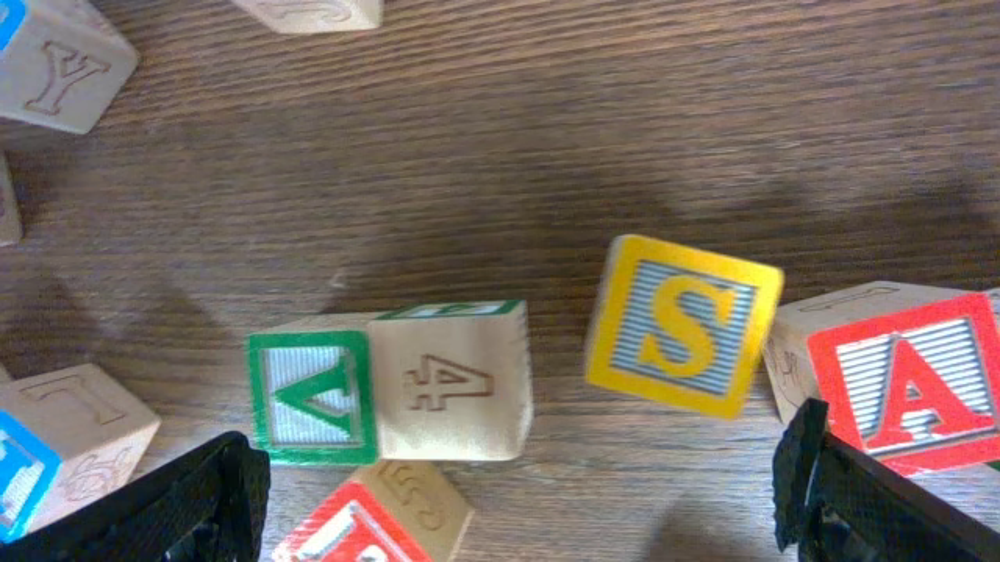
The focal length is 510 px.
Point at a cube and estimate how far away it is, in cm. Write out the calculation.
Location: (685, 297)
Edges: (597, 304), (761, 346)
Size in the image = √((761 − 597)² + (346 − 304)²) = 169 px
Real size ≈ 3.1 cm
Depth = focal length × real size / size in the image = 510 × 3.1 / 169 = 9.4 cm
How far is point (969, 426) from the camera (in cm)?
9.0
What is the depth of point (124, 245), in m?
0.153
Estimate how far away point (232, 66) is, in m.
0.143
